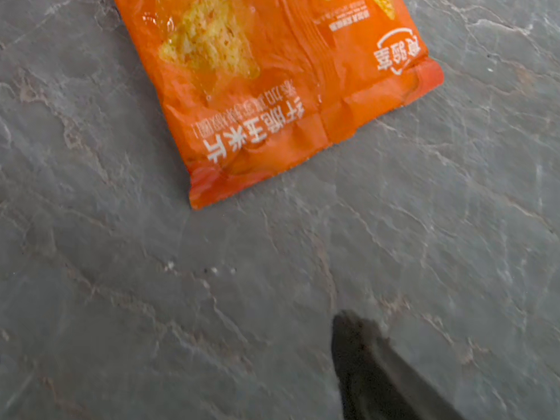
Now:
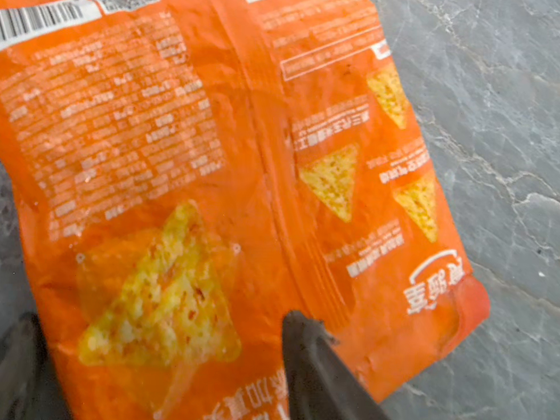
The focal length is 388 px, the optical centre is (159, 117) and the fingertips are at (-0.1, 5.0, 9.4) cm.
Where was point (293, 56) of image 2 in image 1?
out of view
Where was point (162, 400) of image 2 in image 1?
[210, 89]
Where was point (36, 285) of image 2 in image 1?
[131, 17]
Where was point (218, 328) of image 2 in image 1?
[244, 57]
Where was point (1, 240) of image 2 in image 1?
[101, 17]
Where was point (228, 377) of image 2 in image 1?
[252, 87]
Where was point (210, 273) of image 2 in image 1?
[236, 21]
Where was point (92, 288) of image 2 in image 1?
[164, 15]
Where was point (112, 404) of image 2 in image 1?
[180, 86]
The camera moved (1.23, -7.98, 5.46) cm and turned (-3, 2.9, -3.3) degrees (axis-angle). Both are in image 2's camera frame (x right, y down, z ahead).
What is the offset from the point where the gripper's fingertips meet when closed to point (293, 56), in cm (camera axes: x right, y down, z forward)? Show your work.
Same point in image 1: out of view, so can't triangulate
Depth ≈ 10.6 cm
Right of the camera = (x - centre x) · depth / focal length = (293 - 159) · 10.6 / 388 = 3.7 cm
Down from the camera = (y - centre y) · depth / focal length = (56 - 117) · 10.6 / 388 = -1.7 cm
From the fingertips = (right, down, depth) - fingertips = (3.7, -1.7, 10.6) - (-0.1, 5.0, 9.4) = (3.8, -6.7, 1.2) cm
If I closed now, would that point be between the fingertips? no
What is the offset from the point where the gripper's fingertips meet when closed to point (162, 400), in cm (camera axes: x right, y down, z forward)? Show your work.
Same point in image 1: (210, 89)
Lens distortion: small
With the camera's turn undone = (210, 89) rotated by (3, -2.9, 3.3) degrees = (192, 71)
Parallax in y = 71 - 400 = -329 px
Pixels from centre = 71 - 117 = -46 px
Depth = (focal length · move down - pixels from centre · move ahead) / parallax = (388 · (-7.98) - (-46) · 5.46) / (-329) = (-3096.24 - (-251.16)) / (-329) = -2845.08 / (-329) = 8.6 cm
Right of the camera ≈ 0.1 cm
Down from the camera ≈ 5.9 cm
From the fingertips = (right, down, depth) - fingertips = (0.1, 5.9, 8.6) - (-0.1, 5.0, 9.4) = (0.2, 0.9, -0.8) cm
If I closed now, would that point be between the fingertips? yes
